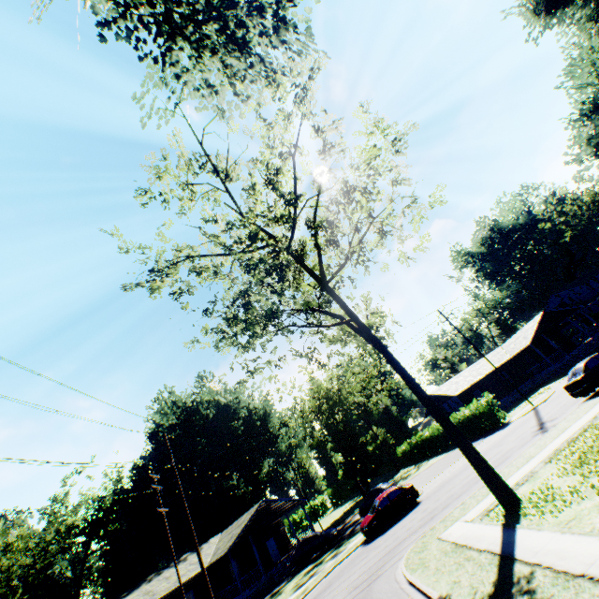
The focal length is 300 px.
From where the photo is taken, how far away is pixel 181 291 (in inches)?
674

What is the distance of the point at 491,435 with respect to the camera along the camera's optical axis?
88.4 feet

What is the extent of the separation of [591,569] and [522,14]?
29.9m

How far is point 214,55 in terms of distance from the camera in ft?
38.3

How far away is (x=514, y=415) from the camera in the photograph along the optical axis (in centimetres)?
2983

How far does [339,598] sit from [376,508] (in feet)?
27.5

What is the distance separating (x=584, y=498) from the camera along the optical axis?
337 inches

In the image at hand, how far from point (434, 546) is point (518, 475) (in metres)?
4.90

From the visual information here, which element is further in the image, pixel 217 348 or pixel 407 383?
pixel 217 348

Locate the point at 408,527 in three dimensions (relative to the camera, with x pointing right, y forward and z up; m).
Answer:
(6.27, 17.23, -13.11)

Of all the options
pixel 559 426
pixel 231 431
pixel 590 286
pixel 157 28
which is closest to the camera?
pixel 157 28

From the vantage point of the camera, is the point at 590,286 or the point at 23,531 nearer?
the point at 23,531

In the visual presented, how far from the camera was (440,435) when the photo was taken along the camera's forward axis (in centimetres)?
4006

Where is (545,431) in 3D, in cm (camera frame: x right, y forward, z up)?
(1425, 1738, -768)

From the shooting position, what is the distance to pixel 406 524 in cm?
1803

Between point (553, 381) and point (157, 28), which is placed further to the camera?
point (553, 381)

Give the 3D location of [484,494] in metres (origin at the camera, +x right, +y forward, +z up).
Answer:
(8.52, 13.80, -8.99)

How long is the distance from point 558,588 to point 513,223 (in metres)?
84.3

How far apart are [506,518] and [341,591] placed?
9.29 metres

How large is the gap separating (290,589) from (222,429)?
34965 mm

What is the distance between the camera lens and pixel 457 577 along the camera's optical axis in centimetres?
876

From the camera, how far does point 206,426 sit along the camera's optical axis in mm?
55906

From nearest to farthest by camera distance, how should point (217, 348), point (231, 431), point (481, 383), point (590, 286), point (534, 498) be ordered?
point (534, 498) < point (217, 348) < point (481, 383) < point (231, 431) < point (590, 286)
